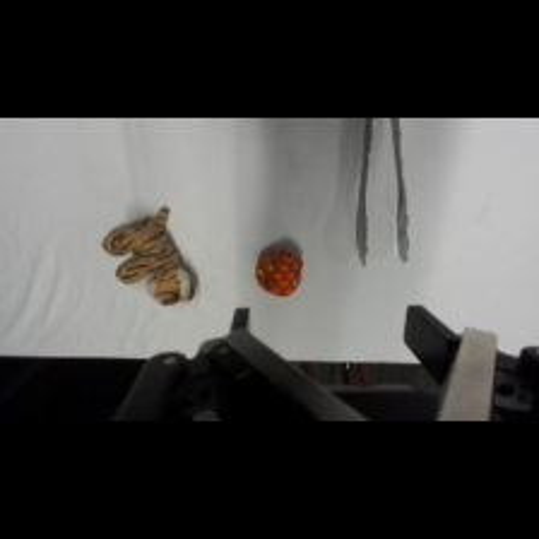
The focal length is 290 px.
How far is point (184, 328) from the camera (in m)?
0.484
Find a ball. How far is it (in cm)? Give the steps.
Location: (277, 270)
Edge pixels: (256, 273), (299, 273)
Size in pixels = 299 - 256 = 43 px
True size: about 6.0 cm
Depth = focal length * true size / size in pixels = 290 * 6.0 / 43 = 40.5 cm
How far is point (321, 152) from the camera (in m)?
0.376
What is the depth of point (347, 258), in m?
0.432
